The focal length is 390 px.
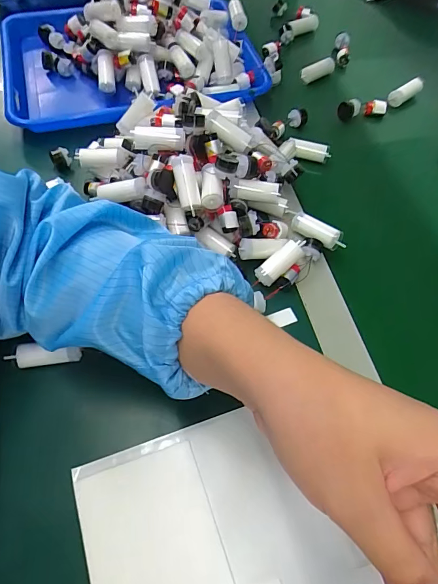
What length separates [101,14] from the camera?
47.7cm

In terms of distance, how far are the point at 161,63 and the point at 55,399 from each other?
0.442m

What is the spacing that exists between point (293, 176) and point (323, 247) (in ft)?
0.273

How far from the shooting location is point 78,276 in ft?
0.829

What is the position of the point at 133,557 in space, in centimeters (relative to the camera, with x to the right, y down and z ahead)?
(-6.0, 18.5, 26.9)

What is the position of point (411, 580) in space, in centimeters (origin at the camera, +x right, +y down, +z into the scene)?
(8.2, 12.3, 16.5)

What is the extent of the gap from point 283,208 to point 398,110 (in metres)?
0.296

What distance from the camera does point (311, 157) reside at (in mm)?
484

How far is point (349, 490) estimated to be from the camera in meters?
0.166

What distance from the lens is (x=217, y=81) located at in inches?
20.19

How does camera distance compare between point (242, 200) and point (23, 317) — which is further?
point (242, 200)

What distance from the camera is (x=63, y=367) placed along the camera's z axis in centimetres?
32.6

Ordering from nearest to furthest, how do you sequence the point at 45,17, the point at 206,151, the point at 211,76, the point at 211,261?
1. the point at 211,261
2. the point at 206,151
3. the point at 211,76
4. the point at 45,17

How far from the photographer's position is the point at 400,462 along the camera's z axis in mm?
168

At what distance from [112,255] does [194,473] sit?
0.573 feet

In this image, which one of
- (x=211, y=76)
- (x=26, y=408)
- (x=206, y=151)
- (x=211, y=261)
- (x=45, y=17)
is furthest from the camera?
(x=45, y=17)

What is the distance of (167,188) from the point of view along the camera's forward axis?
376mm

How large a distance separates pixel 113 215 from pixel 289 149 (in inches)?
9.66

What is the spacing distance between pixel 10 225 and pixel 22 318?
0.243 feet

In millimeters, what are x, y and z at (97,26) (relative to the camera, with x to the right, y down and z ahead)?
(-155, -337, 490)

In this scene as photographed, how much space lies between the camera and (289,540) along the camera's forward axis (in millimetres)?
272

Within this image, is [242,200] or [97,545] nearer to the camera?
[97,545]
